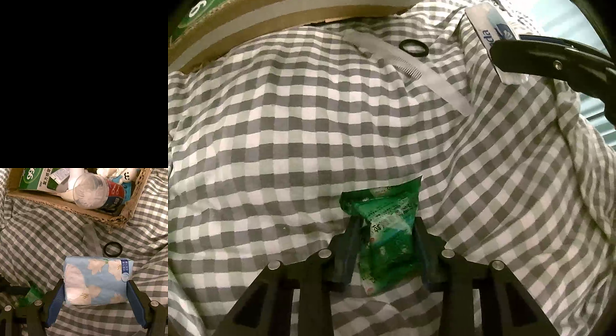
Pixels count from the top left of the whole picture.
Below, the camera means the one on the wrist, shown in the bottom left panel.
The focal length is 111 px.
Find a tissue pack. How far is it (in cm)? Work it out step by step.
Pixel: (97, 280)
Edges: (63, 280), (126, 282)
Size in the image = √((126 − 63)² + (282 − 280)²) = 63 px
Real size ≈ 6.5 cm
Distance = focal length × real size / size in the image = 111 × 6.5 / 63 = 11.5 cm
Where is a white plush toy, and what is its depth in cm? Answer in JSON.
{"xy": [128, 175], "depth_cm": 15.9}
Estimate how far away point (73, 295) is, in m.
0.104
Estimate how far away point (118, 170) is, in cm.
15.6
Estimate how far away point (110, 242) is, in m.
0.239
